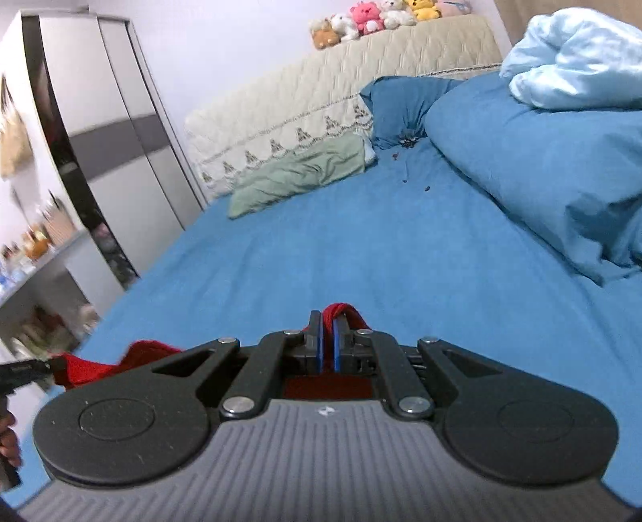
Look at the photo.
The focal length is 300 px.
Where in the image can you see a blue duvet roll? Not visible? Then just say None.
(x=541, y=169)
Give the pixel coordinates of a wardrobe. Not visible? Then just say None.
(x=120, y=140)
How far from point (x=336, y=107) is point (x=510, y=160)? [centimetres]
115.1
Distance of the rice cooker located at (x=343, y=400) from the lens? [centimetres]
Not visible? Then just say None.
None
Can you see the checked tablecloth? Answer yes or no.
no
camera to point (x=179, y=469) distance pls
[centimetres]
3.7
